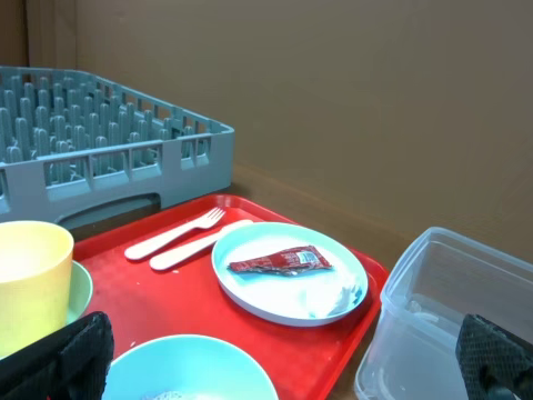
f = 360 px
Relative to the fingertips, is the red sachet or the plate at column 292, row 300 nearer?
Answer:
plate
Quick one: fingertip distance to the cup in cm?
Answer:
27.8
